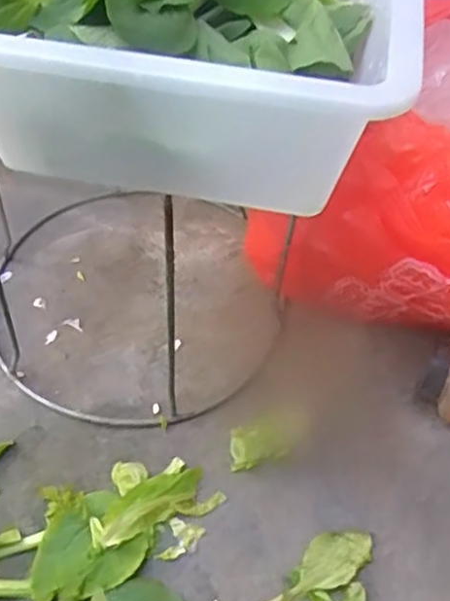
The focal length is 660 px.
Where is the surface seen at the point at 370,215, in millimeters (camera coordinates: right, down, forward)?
(129, -76, 588)

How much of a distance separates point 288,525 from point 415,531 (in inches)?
4.58

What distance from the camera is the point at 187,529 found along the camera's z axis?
60.3 centimetres

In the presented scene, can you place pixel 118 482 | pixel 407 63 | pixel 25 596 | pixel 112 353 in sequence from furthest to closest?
1. pixel 112 353
2. pixel 118 482
3. pixel 25 596
4. pixel 407 63

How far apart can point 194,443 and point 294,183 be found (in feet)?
1.10

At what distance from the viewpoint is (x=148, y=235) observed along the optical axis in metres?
0.81

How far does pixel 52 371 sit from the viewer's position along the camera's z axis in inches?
27.28

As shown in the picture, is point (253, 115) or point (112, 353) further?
point (112, 353)

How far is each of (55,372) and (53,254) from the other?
0.543 ft

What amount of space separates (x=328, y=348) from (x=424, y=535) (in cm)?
20.2

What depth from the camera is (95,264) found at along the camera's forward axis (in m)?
0.78

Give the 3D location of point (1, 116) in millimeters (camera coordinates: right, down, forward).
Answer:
(-138, -113, 397)

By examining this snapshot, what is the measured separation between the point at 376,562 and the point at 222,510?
0.14 meters

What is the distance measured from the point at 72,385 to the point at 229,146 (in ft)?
1.26

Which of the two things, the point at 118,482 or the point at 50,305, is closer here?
the point at 118,482

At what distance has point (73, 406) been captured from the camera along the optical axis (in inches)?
26.46

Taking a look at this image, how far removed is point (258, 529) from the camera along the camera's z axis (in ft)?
2.01

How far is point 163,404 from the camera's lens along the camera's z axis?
2.222ft

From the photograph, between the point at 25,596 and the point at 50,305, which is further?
the point at 50,305

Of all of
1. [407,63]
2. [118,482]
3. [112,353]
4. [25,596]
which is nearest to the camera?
[407,63]

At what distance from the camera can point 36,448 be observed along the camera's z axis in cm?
64.4

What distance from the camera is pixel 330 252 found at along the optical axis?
0.66 meters

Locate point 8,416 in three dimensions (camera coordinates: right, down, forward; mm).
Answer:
(-214, 114, 654)
